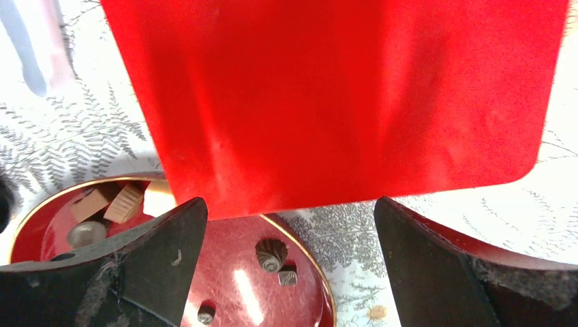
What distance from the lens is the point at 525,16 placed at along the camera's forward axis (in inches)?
4.64

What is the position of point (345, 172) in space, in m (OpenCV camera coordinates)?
(0.027, 0.003, 0.150)

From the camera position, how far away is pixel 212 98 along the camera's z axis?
0.137 m

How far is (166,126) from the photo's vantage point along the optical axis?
0.145 metres

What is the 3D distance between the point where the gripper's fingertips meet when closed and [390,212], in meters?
0.049

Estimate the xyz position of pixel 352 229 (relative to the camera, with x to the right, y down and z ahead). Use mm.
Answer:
(53, 55, 256)

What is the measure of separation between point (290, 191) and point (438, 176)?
0.255 feet

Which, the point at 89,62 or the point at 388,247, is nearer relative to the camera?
the point at 388,247

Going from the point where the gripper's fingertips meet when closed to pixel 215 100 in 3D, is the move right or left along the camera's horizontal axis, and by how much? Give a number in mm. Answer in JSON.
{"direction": "left", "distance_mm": 35}

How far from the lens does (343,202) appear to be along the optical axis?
6.53 inches

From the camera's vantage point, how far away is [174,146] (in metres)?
0.149

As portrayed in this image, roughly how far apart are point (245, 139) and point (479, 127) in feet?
0.366

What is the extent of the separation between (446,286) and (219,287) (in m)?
0.250

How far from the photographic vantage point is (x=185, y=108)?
14.0cm

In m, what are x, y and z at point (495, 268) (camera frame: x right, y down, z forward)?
(0.043, 0.021, 0.061)

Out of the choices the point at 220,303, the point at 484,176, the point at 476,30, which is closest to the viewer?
the point at 476,30

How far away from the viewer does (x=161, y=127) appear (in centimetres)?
14.5

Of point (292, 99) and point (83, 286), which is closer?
point (83, 286)

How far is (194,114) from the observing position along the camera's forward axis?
141 millimetres

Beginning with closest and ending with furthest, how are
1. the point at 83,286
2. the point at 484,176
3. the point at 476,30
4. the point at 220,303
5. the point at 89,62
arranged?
1. the point at 83,286
2. the point at 476,30
3. the point at 484,176
4. the point at 89,62
5. the point at 220,303

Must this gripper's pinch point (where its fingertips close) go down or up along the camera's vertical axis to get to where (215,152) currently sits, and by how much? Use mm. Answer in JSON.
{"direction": "up", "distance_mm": 25}

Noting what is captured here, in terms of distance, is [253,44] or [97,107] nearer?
[253,44]

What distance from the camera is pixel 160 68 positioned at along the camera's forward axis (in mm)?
133

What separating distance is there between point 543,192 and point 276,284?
0.786ft

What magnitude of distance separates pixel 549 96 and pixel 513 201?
13.8cm

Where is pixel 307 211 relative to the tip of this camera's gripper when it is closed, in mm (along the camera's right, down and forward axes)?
(14, 19, 100)
